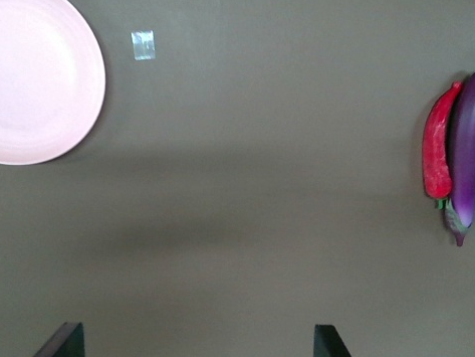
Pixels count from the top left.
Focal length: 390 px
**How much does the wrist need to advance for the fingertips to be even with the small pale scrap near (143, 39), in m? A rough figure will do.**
0.30

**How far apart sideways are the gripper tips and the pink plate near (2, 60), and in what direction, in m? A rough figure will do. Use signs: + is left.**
0.23

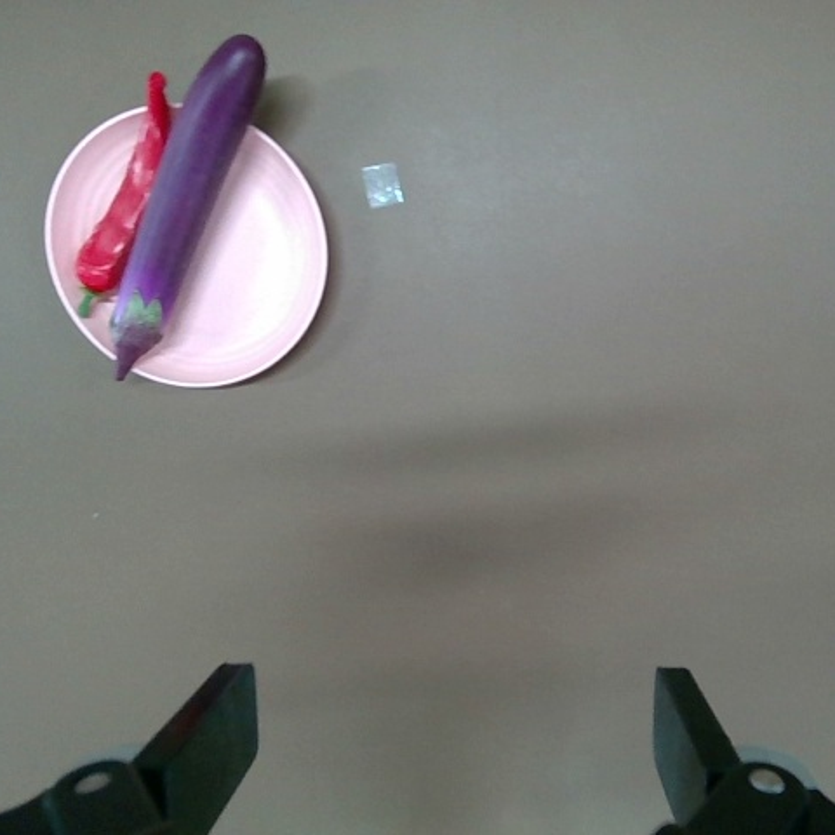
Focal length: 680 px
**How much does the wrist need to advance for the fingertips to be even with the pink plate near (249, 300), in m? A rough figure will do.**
0.36

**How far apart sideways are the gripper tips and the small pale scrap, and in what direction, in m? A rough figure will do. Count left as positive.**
0.08

